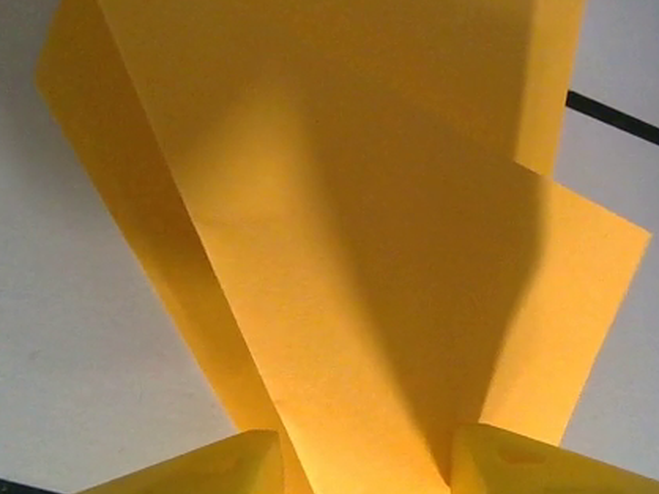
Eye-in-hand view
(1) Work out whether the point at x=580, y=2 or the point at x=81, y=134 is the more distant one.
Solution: point at x=580, y=2
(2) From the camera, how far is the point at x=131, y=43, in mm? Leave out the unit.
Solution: 93
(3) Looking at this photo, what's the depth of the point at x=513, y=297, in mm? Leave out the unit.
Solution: 99
